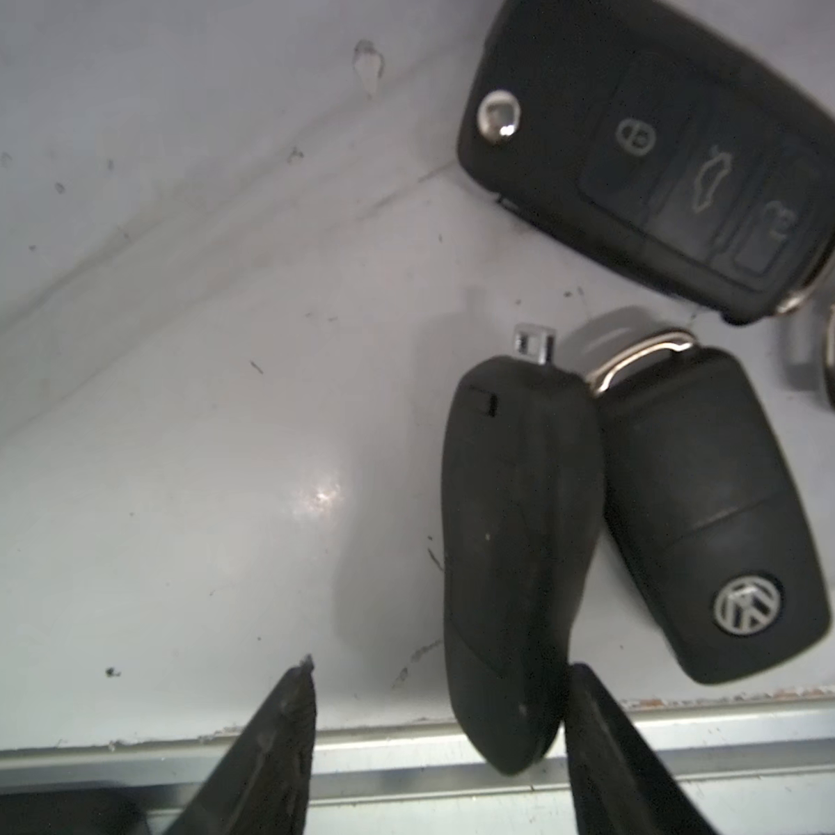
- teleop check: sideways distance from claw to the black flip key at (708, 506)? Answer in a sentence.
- Taken left-right from the claw, the black flip key at (708, 506) is located 0.053 m right.
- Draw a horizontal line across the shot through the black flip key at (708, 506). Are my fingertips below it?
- Yes.
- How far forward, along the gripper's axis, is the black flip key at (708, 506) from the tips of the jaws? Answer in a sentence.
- Along where the gripper points, the separation between its tips and the black flip key at (708, 506) is 0.007 m.
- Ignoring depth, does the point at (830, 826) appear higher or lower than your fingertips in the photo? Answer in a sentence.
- In the photo, the point at (830, 826) appears lower than the fingertips.
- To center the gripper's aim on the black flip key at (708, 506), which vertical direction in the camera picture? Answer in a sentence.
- To aim directly at the black flip key at (708, 506), the end effector must shift, in its own camera frame, up.
